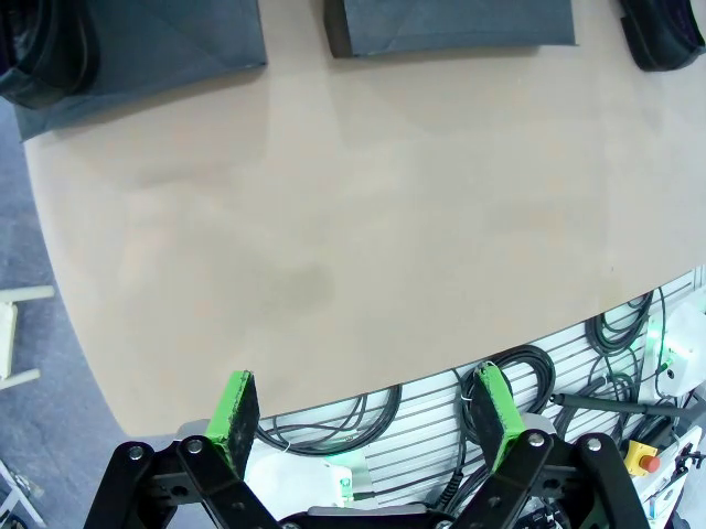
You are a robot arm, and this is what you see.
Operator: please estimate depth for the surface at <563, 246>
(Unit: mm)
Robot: Around 395 millimetres.
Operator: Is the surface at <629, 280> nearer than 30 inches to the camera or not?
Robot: Yes.
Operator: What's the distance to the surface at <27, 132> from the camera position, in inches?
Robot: Roughly 9.0 inches.
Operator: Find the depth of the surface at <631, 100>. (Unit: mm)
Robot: About 370 millimetres from the camera.
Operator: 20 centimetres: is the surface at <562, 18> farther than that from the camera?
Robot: Yes.
